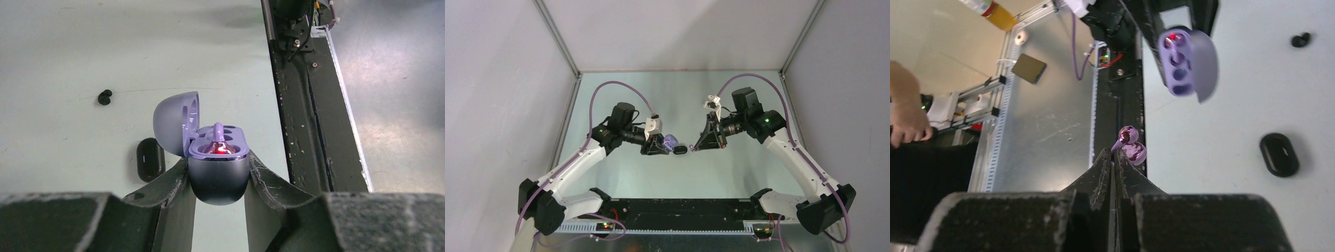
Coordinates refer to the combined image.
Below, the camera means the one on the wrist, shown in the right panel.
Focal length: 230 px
Give me the direct distance from the black case at x=1279, y=154 to the lilac earbud at x=1131, y=148.
(A) 42 inches
(B) 6 inches
(C) 22 inches
(D) 11 inches
-> (D) 11 inches
Looking at this photo, what's the depth of the black case at x=1279, y=154?
(A) 23 inches
(B) 7 inches
(C) 13 inches
(D) 42 inches
-> (C) 13 inches
